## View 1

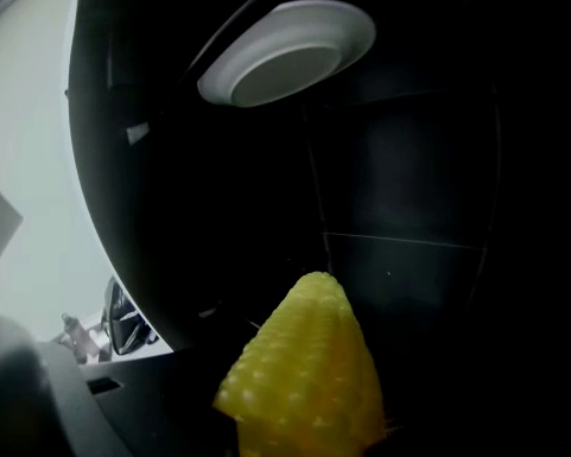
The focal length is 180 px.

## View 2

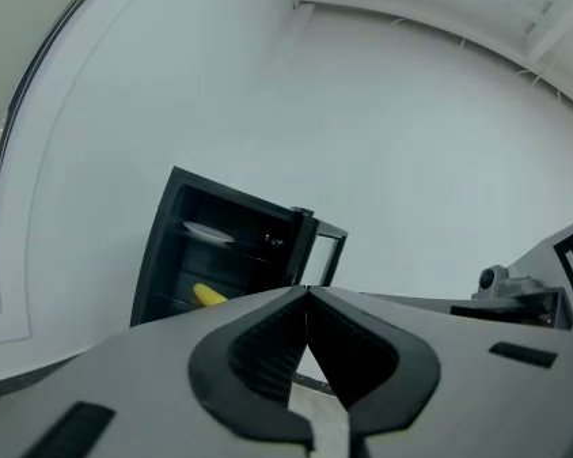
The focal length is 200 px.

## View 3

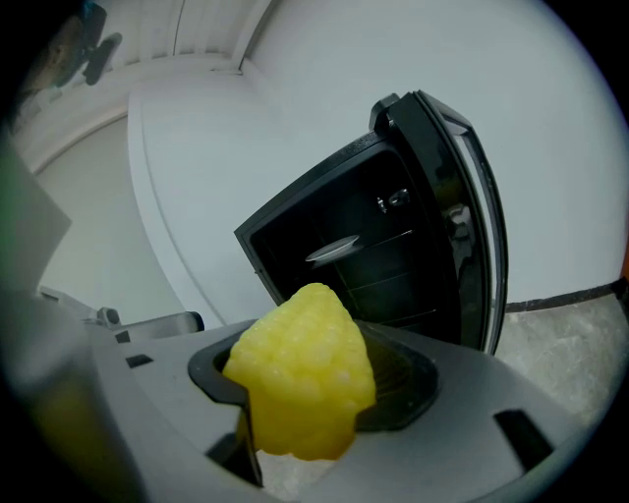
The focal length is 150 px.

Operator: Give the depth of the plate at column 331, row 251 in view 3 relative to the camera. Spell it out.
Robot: four hundred one millimetres
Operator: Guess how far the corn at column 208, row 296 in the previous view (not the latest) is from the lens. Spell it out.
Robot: six hundred fifty millimetres
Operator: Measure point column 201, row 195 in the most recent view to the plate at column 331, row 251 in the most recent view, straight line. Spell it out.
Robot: six hundred eighty-six millimetres
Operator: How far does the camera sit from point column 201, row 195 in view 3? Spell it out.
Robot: six hundred millimetres
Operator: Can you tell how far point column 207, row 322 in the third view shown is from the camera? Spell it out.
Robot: five hundred thirty-four millimetres
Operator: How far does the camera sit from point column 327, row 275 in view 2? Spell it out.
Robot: eight hundred thirty-six millimetres
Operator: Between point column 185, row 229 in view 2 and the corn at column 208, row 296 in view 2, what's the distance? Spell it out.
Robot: two hundred twenty-seven millimetres
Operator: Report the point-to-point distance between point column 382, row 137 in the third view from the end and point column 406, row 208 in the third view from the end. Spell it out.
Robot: one hundred eleven millimetres
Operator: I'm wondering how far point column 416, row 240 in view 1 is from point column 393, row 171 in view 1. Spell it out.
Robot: one hundred twelve millimetres
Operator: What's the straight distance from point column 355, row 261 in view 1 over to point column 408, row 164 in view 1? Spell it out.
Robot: one hundred ninety-seven millimetres
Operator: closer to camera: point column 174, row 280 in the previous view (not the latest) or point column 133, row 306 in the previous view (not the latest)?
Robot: point column 133, row 306 in the previous view (not the latest)
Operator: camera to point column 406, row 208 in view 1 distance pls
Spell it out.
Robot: two hundred thirty-one millimetres
